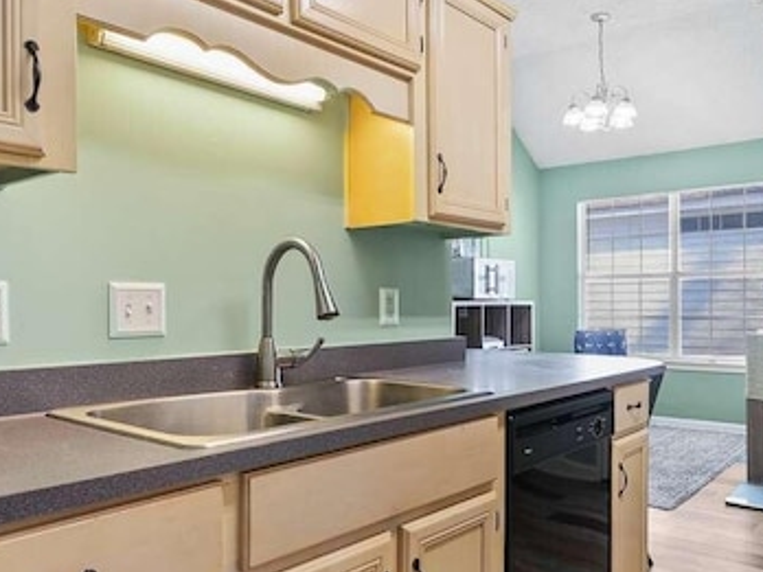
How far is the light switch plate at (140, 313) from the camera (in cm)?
153.2
